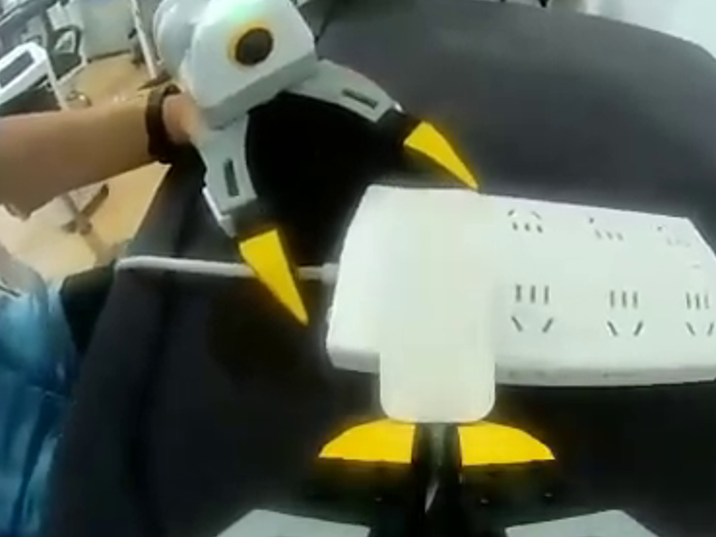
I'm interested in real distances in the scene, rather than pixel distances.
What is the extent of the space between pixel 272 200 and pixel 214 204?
33 millimetres

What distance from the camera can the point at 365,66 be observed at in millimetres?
367

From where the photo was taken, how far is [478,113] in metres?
0.306

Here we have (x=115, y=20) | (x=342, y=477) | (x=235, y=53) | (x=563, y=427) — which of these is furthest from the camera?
(x=115, y=20)

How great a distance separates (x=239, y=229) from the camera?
198mm

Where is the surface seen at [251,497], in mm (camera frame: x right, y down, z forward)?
(-51, 100, 157)

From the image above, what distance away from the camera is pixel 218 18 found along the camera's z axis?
0.170m

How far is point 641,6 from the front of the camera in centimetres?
61.4

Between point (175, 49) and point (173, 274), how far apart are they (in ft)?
0.418

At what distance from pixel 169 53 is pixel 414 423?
209mm

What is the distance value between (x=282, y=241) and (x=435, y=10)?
45.6cm

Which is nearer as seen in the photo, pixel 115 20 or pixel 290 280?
pixel 290 280

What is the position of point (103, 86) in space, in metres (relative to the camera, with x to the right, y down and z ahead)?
(-1.789, -1.135, 2.186)

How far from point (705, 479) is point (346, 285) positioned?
202 mm

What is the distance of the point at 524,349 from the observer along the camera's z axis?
0.158 metres

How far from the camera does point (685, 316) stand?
0.148 meters

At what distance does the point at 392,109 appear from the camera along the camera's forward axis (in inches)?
8.67

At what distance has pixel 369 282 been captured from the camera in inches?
7.10

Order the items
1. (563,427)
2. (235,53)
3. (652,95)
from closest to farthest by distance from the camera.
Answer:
(563,427) < (235,53) < (652,95)

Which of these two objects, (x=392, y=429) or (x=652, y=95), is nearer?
(x=392, y=429)

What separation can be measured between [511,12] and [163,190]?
1.656 feet

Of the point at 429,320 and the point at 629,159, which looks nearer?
the point at 429,320

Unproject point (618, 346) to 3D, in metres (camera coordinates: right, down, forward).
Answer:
(0.111, 0.037, 0.151)
